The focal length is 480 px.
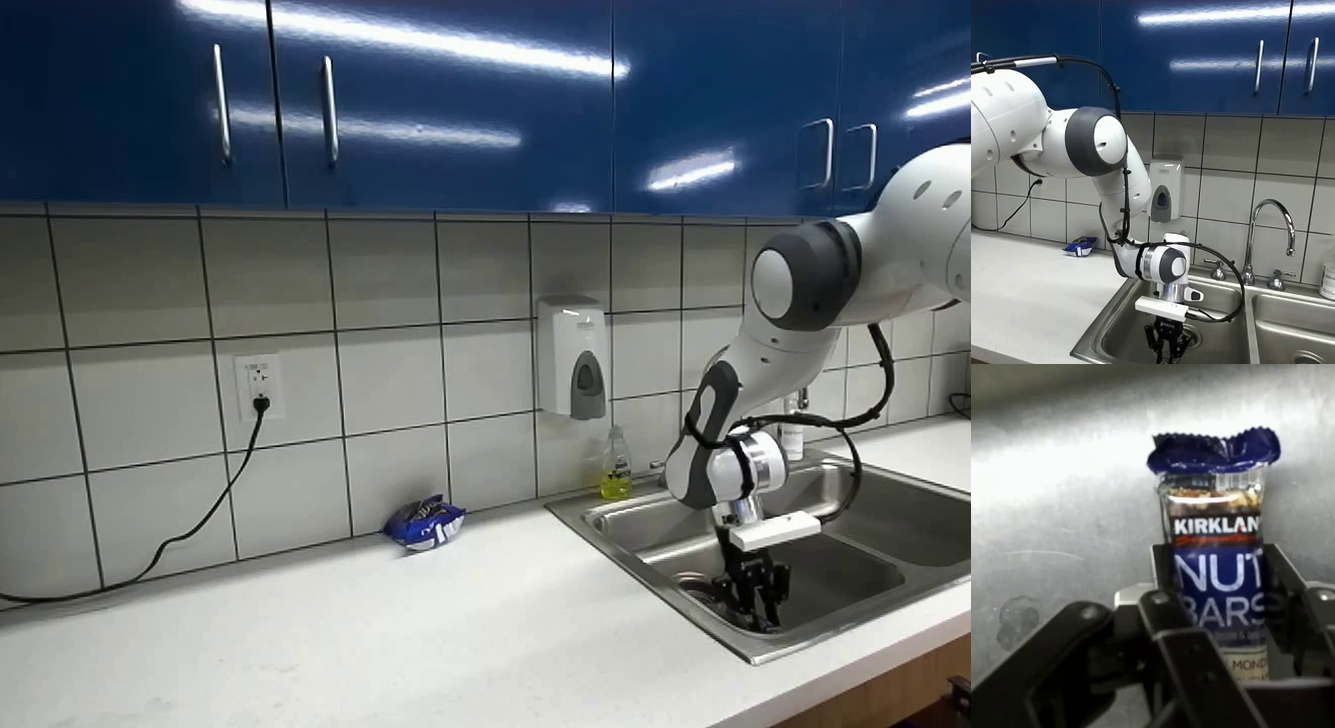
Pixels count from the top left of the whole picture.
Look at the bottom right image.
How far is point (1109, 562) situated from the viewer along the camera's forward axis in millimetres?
192

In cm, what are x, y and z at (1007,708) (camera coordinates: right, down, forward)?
(-2.7, 3.0, 8.8)

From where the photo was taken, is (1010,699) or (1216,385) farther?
(1216,385)

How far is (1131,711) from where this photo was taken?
7.79 inches

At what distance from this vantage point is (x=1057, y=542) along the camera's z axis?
19.3 cm

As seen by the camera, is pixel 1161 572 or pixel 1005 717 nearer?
pixel 1005 717

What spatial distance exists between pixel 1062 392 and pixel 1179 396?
0.152 ft

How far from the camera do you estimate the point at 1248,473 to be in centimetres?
15.9

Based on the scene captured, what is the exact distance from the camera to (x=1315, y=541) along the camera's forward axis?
189mm

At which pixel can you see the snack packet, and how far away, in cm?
[1217,521], 15.7 cm

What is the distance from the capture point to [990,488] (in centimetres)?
19.2

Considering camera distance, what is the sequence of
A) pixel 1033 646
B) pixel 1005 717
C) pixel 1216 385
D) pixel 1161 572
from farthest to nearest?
pixel 1216 385
pixel 1161 572
pixel 1033 646
pixel 1005 717

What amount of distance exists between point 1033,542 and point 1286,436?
0.109 meters

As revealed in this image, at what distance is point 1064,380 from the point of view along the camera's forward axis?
0.184 meters

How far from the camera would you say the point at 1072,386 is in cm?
18.5

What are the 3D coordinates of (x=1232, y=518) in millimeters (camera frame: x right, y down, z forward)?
(26, -9, 157)

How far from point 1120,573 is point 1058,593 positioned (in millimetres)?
27

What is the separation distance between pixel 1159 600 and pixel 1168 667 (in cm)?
3.5
